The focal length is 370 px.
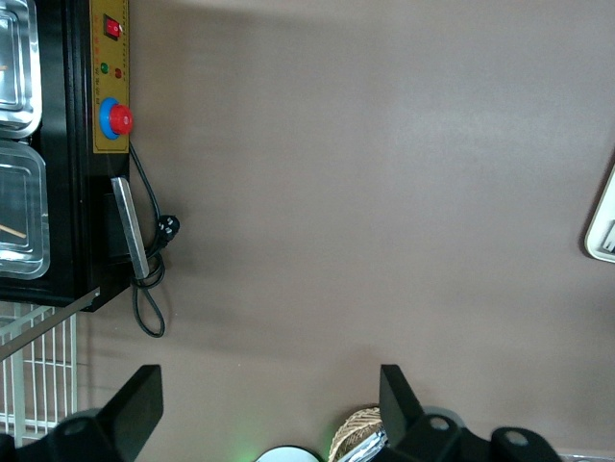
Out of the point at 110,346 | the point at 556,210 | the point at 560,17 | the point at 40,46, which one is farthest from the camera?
the point at 110,346

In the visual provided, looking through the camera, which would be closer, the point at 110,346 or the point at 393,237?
the point at 393,237

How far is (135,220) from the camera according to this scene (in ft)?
1.74

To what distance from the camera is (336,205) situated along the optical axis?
598 millimetres

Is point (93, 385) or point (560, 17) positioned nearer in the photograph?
point (560, 17)

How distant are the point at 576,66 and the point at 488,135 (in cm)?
14.9

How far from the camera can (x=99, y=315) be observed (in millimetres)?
669

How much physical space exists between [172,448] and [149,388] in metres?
0.73

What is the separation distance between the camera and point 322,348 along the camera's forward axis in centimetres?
66.0

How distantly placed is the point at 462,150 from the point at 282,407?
0.55 metres

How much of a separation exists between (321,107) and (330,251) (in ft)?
0.75

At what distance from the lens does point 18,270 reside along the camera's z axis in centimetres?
48.9

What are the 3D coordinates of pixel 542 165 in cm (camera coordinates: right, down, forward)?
(35.9, -11.0, 57.3)

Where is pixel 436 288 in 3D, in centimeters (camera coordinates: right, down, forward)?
(21.3, 8.8, 62.5)

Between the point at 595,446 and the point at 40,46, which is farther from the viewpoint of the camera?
the point at 595,446

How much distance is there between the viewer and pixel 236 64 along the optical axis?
556 millimetres

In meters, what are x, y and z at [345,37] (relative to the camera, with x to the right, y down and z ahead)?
(0.051, -0.290, 0.541)

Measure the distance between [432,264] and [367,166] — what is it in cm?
19.4

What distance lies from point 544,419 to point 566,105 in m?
0.54

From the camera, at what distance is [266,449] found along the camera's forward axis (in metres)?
0.71

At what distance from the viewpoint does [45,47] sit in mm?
431

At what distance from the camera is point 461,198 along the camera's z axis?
58.8cm

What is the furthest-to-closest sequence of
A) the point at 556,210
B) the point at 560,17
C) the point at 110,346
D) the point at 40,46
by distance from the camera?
the point at 110,346 → the point at 556,210 → the point at 560,17 → the point at 40,46
